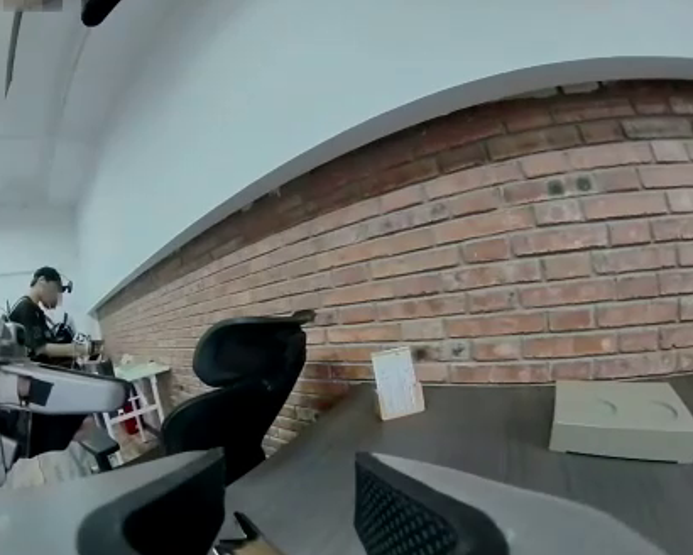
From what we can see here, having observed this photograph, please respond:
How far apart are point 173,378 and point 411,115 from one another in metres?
1.802

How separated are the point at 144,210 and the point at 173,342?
2.637ft

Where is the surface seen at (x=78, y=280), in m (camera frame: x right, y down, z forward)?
(-3.431, -0.149, 2.252)

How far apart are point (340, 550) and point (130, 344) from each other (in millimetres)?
2496

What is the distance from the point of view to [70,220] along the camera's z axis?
7.382 ft

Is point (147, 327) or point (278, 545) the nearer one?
point (278, 545)

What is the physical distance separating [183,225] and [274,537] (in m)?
1.097

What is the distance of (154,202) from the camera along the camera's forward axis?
107.1 centimetres

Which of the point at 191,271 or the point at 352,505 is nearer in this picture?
the point at 352,505

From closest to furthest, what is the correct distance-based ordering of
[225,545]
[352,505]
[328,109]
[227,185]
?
[225,545] < [352,505] < [328,109] < [227,185]

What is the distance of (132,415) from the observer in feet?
3.413

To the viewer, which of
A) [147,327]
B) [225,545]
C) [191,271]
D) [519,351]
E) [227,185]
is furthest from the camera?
[147,327]

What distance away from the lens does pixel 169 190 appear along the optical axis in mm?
989

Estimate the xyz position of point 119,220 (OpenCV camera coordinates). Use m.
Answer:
(-1.519, -0.472, 1.353)

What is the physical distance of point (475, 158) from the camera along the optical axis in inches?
23.69

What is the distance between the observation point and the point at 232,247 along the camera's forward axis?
0.991m

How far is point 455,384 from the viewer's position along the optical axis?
24.29 inches

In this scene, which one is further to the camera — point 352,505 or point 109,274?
point 109,274

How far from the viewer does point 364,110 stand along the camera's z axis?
585mm

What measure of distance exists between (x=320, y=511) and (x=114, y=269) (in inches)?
83.64

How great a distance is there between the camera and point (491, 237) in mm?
595

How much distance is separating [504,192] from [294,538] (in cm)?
75.0

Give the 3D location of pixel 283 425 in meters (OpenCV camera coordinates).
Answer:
(-0.237, 0.589, 0.887)
